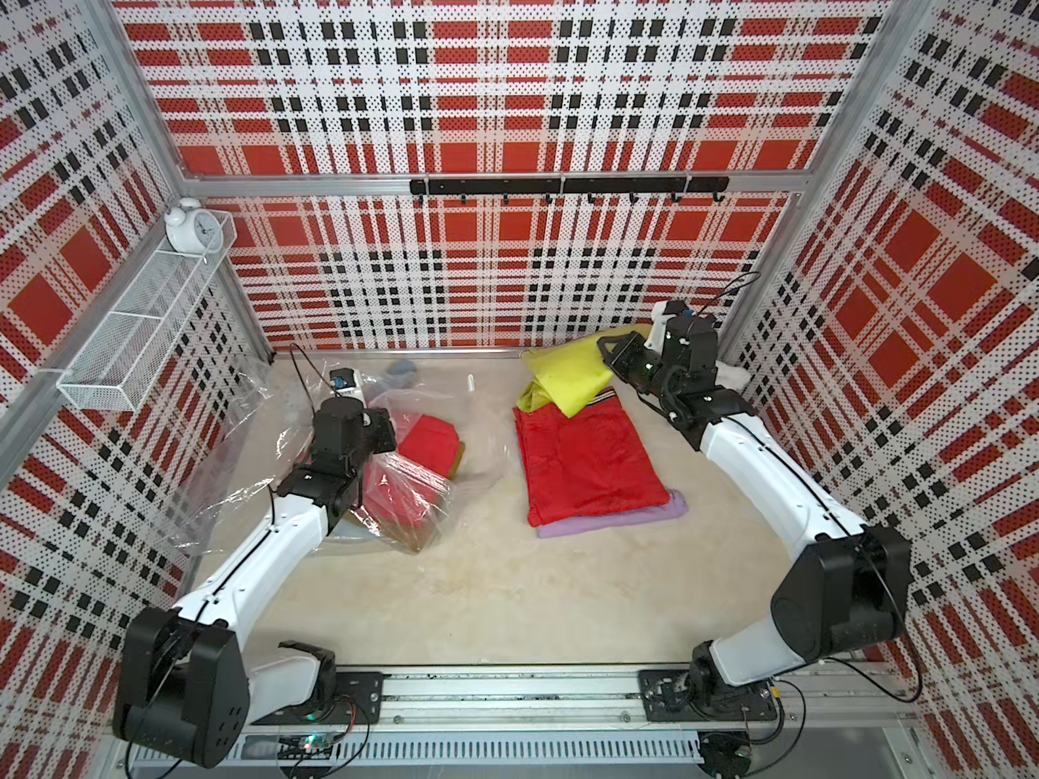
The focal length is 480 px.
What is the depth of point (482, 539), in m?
0.919
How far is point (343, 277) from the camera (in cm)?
111.0
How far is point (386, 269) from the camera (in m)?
1.100
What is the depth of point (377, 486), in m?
0.841
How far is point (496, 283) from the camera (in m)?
1.140
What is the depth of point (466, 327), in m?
1.249
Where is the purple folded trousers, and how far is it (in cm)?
(564, 528), 90.9 cm
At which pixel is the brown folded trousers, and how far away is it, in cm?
(414, 538), 83.0 cm
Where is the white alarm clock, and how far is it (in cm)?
(194, 229), 81.4 cm
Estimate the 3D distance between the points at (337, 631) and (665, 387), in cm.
66.8
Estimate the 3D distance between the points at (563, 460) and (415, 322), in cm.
53.2
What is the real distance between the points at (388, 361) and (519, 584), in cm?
63.8
